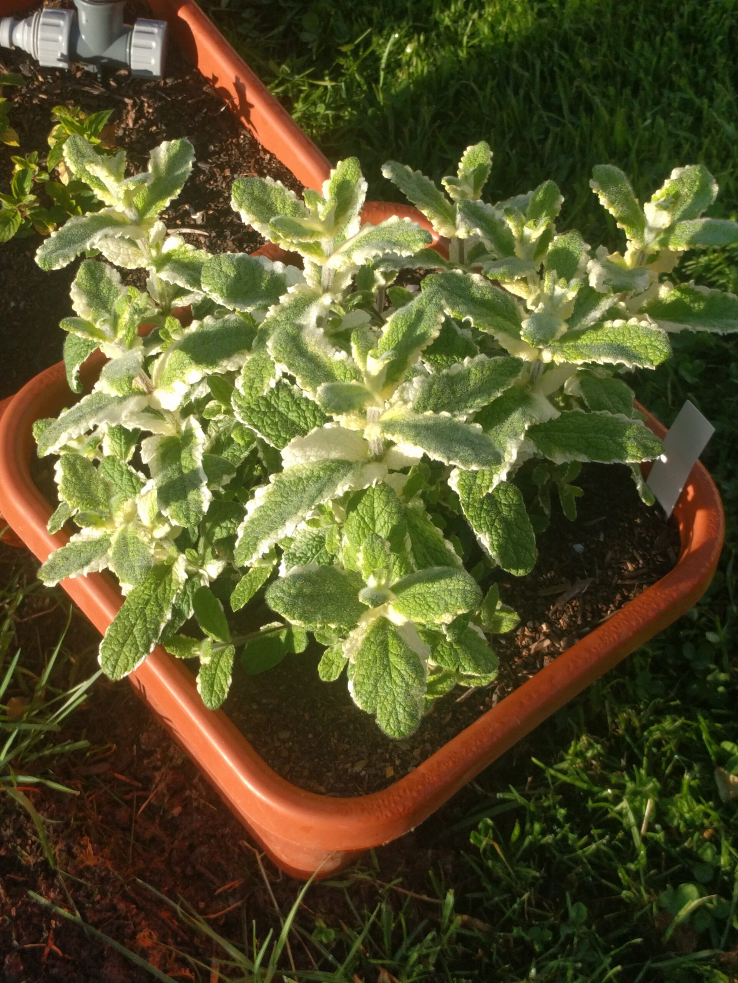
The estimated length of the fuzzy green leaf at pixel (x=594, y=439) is 0.05 m.
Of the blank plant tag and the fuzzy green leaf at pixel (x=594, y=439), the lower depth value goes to the fuzzy green leaf.
